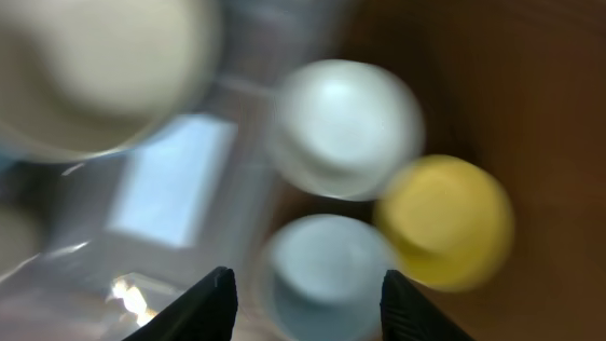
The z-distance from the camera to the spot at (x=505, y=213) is 0.380 metres.
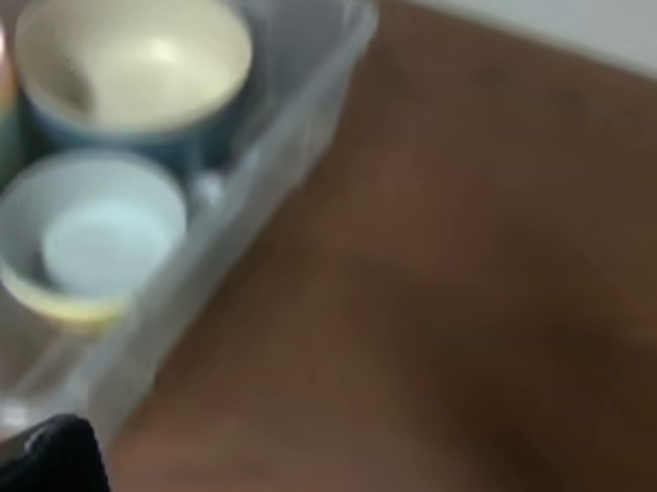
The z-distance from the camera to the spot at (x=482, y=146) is 0.666 metres.
